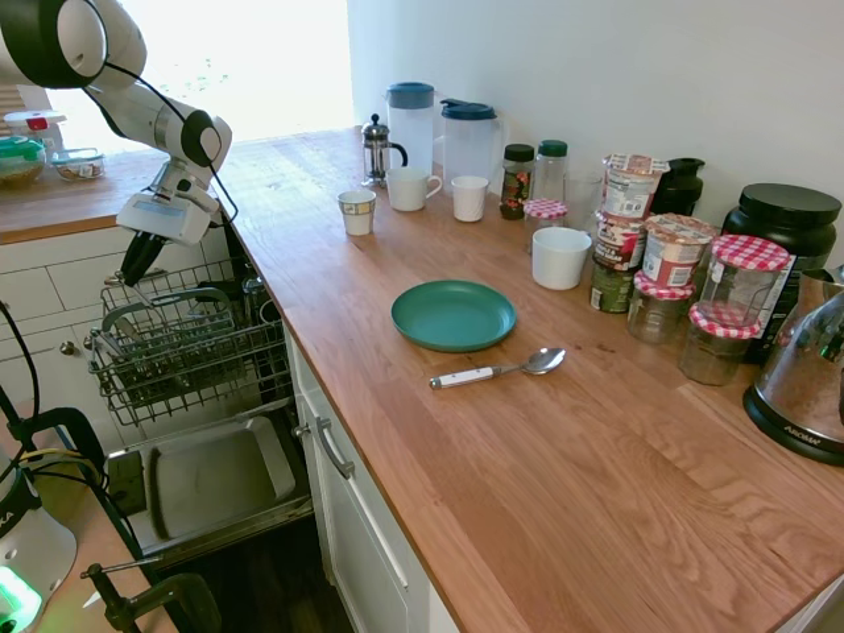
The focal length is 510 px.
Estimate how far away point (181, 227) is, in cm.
87.4
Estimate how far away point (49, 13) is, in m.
0.457
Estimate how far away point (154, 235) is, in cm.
91.1
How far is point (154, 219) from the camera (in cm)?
91.7
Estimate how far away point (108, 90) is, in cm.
67.9
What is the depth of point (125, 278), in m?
0.896
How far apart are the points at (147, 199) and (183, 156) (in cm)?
14.3
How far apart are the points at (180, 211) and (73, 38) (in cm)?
44.2
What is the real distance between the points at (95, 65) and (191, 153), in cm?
36.7
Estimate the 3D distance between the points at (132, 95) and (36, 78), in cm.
39.6
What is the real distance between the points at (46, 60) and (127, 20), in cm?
19.7
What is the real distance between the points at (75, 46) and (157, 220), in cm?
46.2
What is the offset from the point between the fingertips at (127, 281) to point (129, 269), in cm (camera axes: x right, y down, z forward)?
1.0, -2.0, -0.9
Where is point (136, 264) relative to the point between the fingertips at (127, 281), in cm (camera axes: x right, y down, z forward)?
2.2, -2.9, -0.9
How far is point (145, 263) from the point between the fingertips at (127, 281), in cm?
4.6
